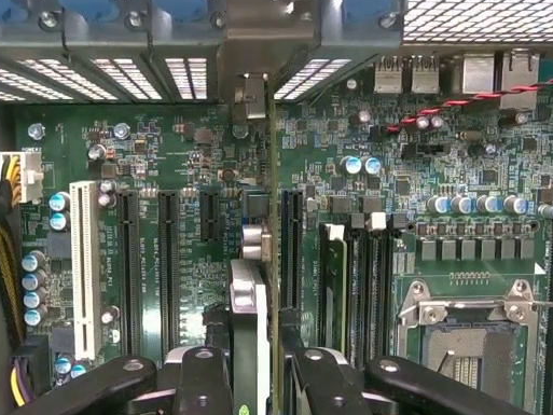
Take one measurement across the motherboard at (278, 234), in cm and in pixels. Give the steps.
True size ≈ 27.3 cm
Edge pixels: (22, 219), (551, 251)
Apparent size = √((551 − 22)² + (251 − 219)²) = 530 px
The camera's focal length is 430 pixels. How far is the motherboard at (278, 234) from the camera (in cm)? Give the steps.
Distance from the camera = focal length × true size / apparent size = 430 × 27.3 / 530 = 22.1 cm
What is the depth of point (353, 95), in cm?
21.0
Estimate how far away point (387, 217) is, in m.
0.20
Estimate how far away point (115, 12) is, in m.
0.10
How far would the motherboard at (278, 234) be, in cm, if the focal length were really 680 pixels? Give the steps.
Distance from the camera = focal length × true size / apparent size = 680 × 27.3 / 530 = 35.0 cm
